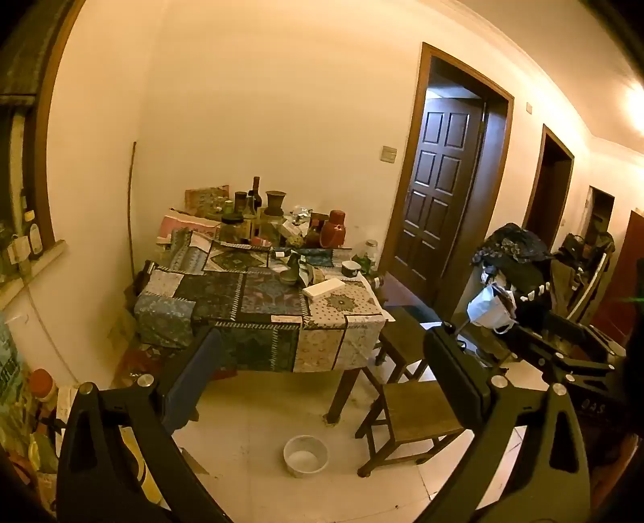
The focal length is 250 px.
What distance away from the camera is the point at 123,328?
1.000m

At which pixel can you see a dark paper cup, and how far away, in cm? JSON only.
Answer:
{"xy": [351, 268], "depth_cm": 90.6}

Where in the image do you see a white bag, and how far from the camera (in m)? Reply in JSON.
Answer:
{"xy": [490, 309], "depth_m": 1.274}

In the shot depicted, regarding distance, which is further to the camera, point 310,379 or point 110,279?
point 310,379

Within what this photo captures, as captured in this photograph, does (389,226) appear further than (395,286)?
No

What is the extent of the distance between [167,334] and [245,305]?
9.88 inches

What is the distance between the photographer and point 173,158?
1.014 meters

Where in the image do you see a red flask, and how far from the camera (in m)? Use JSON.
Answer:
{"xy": [333, 229], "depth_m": 0.987}

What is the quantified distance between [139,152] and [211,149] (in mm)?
427

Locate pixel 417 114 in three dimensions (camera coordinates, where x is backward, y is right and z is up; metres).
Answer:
(-1.118, 0.521, 0.803)

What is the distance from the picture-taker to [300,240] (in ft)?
3.444

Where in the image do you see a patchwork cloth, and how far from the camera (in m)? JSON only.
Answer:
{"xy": [226, 290], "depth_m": 0.708}

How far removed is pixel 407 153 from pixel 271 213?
32.49 inches

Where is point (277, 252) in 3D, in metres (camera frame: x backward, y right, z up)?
(-0.964, -0.176, 0.030)

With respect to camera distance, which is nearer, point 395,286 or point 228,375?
point 228,375

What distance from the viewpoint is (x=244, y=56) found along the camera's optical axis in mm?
850

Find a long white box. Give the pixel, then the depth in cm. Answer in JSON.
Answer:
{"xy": [324, 288], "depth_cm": 78.7}

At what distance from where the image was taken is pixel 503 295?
1.240 metres

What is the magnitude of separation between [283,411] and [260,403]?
0.122 m

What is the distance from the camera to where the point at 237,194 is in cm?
106.3

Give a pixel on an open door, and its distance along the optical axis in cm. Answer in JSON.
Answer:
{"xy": [438, 181], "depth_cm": 193.1}

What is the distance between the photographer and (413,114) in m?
1.122

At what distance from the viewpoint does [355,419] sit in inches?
41.07
